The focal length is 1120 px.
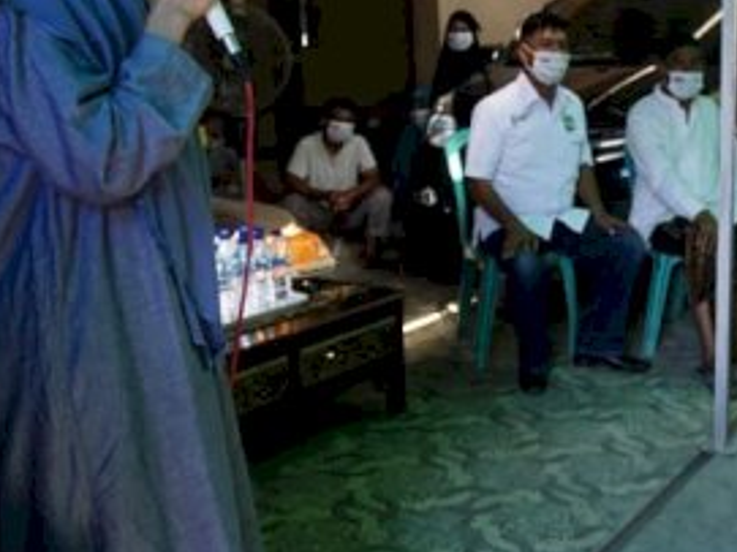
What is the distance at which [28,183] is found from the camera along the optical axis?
6.07ft

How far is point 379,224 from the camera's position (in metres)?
7.30

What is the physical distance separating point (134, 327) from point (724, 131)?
2.47 meters

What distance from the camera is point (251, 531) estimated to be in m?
2.11

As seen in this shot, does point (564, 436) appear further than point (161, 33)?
Yes

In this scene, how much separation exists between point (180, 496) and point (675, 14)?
6.11m

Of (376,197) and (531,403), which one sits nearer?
(531,403)

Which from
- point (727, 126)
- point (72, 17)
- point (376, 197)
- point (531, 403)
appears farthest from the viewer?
point (376, 197)

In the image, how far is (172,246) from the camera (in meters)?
1.92

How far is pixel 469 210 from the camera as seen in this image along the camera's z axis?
17.3ft

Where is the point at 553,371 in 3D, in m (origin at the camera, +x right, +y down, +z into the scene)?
(0.83, 0.43, 4.95)

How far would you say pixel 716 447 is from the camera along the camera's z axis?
391 centimetres

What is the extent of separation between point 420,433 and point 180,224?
248cm

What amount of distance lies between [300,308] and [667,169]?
1.82 metres

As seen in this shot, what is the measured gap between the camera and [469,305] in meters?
5.58

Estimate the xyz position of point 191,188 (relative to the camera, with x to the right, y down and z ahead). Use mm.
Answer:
(-287, -149, 1974)

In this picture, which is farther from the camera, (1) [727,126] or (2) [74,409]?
(1) [727,126]

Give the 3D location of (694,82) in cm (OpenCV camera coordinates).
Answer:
(150, -89, 497)

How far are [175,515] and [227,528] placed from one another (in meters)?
0.09

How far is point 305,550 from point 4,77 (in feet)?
6.44

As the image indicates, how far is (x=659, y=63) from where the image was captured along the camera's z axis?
21.8ft

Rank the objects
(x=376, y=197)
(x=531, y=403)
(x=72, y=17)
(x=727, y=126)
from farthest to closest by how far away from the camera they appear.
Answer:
(x=376, y=197), (x=531, y=403), (x=727, y=126), (x=72, y=17)

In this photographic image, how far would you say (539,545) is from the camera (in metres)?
3.30
